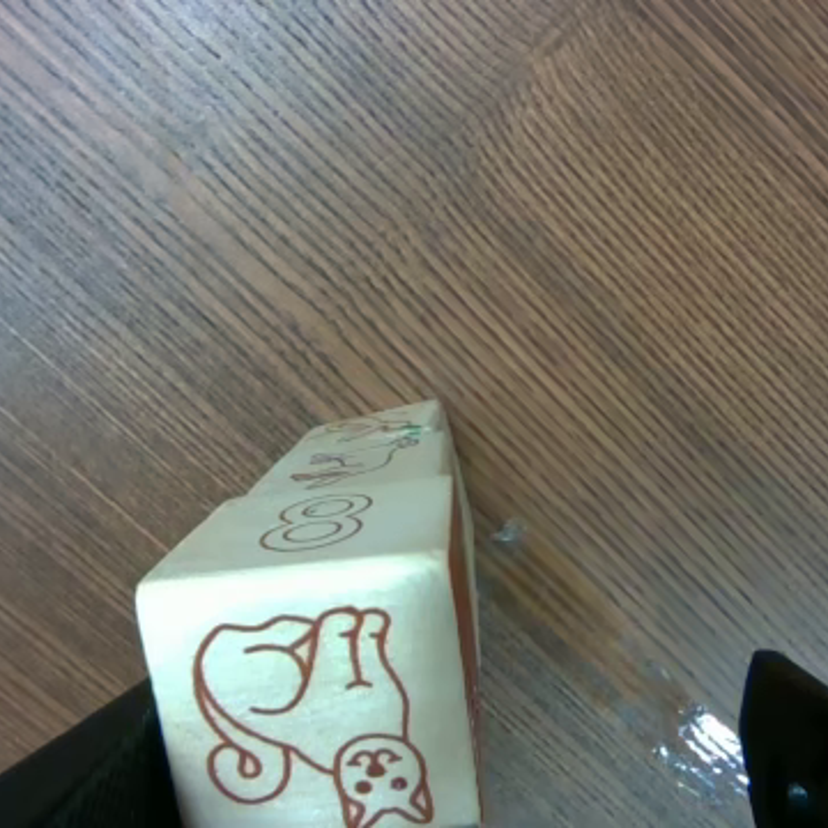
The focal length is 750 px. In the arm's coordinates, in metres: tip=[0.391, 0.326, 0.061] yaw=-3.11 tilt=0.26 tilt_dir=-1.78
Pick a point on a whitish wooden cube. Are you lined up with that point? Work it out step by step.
Whitish wooden cube: at (307, 601)
Going straight down, the gripper lands at: (486, 685)
Gap right in the image ≈ -0.018 m
Gap up in the image ≈ 0.021 m
Image right, in the arm's axes = (cos(yaw), sin(yaw)) = (cos(-3.11), sin(-3.11)) = (-1.000, -0.032)
Image up, in the arm's axes = (-sin(yaw), cos(yaw)) = (0.032, -1.000)
Move = gap right × image right + gap up × image up = -0.018 × (-1.000, -0.032) + 0.021 × (0.032, -1.000) = (0.019, -0.020) m
New position = tip + move = (0.391, 0.326) + (0.019, -0.020) = (0.410, 0.306) m
Length of the move = √(0.019² + (-0.020)²) = 0.028 m
Lined up (within 0.02 m)? 0.028 ≥ 0.02, so no
